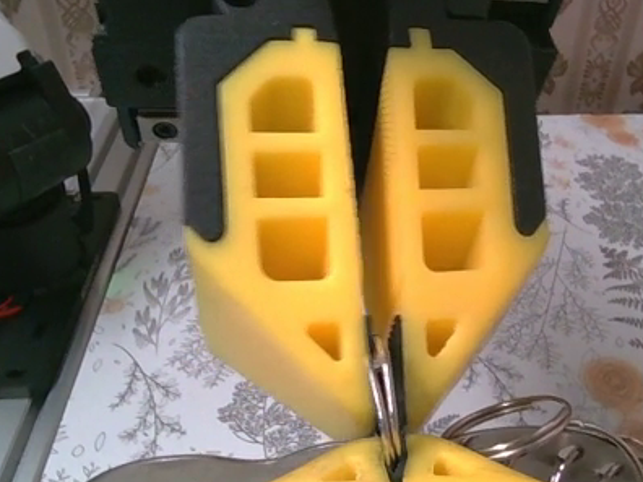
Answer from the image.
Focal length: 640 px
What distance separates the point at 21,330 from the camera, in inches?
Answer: 16.1 inches
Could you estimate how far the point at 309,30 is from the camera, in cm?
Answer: 10.8 centimeters
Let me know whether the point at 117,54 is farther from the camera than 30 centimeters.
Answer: no
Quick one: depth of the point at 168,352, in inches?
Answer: 15.8 inches
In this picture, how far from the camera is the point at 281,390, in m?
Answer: 0.104 meters
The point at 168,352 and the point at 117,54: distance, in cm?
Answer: 29.5 centimeters
